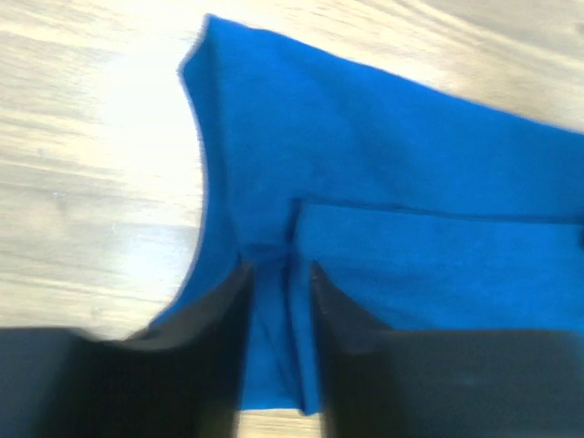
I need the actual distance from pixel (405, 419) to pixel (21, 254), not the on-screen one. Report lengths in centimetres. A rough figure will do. 20 centimetres
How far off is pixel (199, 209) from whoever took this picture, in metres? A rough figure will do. 0.18 metres
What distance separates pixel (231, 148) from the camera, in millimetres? 163 millimetres
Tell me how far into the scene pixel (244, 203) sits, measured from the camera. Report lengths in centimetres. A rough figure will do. 17 centimetres
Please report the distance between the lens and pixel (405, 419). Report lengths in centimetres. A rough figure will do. 3 centimetres
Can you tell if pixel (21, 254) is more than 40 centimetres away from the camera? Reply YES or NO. NO
